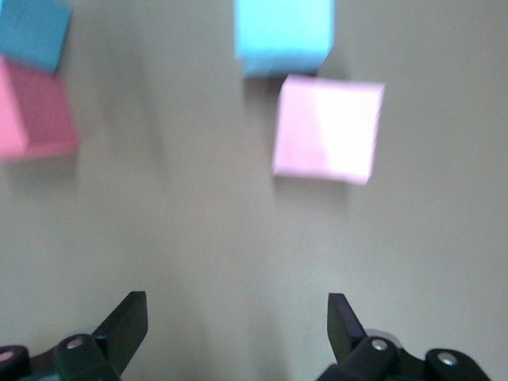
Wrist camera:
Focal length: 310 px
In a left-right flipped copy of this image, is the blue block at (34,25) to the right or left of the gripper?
Right.
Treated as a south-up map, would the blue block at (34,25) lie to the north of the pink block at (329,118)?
No.
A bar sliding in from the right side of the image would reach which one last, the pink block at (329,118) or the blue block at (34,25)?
The blue block.
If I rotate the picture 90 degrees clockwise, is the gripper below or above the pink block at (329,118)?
Above.
